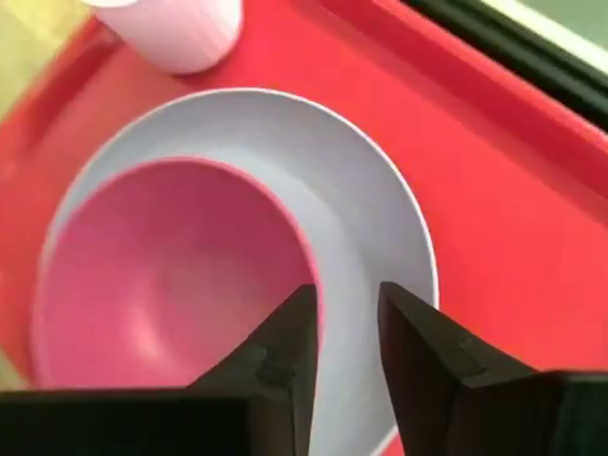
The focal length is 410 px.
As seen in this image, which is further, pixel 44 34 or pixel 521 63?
pixel 44 34

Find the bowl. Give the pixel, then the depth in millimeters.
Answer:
[161, 291], 258 millimeters

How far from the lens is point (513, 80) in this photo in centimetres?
24.0

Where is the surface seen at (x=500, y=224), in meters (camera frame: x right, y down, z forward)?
(0.120, -0.002, 0.247)

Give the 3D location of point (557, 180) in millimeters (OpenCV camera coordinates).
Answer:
(153, -29, 243)

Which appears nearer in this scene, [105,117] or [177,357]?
[177,357]

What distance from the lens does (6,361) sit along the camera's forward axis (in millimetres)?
307

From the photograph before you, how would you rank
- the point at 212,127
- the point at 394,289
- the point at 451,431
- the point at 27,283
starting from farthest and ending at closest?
1. the point at 27,283
2. the point at 212,127
3. the point at 394,289
4. the point at 451,431

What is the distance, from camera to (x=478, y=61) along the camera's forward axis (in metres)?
0.245

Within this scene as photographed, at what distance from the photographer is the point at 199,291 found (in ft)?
0.848

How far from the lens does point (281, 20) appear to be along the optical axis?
300 millimetres

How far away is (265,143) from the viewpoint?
0.273 m

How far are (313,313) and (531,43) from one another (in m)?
0.247

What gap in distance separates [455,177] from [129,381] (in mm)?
232

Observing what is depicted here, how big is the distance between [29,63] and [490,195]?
0.381 meters

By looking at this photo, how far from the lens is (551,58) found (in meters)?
0.241

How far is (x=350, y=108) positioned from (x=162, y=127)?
0.418 feet

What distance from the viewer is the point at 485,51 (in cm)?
25.5
